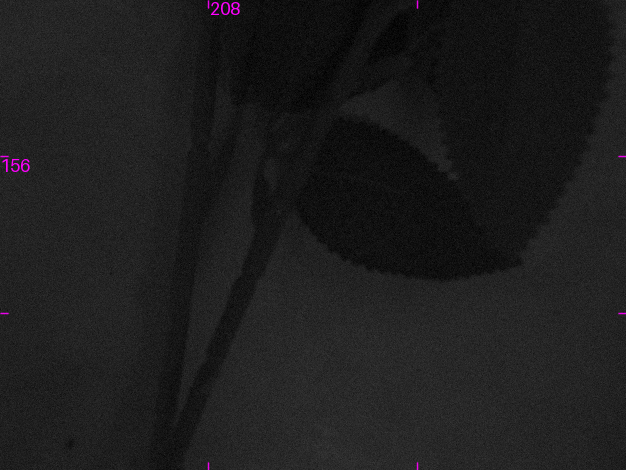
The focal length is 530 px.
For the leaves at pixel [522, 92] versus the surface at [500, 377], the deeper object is the surface at [500, 377].
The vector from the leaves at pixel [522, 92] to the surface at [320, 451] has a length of 8 centimeters.
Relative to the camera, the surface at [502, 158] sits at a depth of 11 centimeters.
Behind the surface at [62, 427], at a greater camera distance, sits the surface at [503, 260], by 2 centimeters.
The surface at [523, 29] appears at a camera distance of 11 centimeters.
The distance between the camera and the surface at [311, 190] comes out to 12 centimeters.
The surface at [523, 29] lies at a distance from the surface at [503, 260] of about 4 centimeters.
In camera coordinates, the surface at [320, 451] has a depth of 13 centimeters.
